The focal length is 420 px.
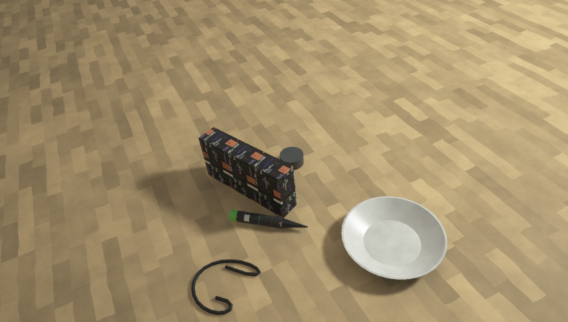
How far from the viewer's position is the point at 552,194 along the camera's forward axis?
0.68 m

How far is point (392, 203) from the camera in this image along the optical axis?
2.203 ft

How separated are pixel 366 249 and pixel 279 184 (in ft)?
0.54

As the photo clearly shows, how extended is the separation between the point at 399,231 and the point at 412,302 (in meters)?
0.12

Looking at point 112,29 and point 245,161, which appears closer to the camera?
point 245,161

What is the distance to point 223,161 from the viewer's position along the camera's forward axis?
27.99 inches

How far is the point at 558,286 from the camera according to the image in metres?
0.56

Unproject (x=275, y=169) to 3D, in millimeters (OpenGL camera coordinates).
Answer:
(-13, -13, -646)

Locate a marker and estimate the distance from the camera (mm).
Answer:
(263,220), 670 mm

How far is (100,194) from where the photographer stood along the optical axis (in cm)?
76.8

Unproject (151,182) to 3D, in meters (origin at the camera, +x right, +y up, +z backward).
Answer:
(-0.248, -0.041, -0.780)

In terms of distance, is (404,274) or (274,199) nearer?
(404,274)

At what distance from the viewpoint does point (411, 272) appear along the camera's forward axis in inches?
22.85

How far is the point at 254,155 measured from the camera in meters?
0.67

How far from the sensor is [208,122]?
2.975 feet

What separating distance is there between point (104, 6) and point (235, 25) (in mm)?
542

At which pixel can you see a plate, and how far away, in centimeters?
(394, 237), 63.9 centimeters

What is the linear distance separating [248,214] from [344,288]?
0.20 m

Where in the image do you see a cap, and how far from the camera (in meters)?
(293, 157), 0.770 meters
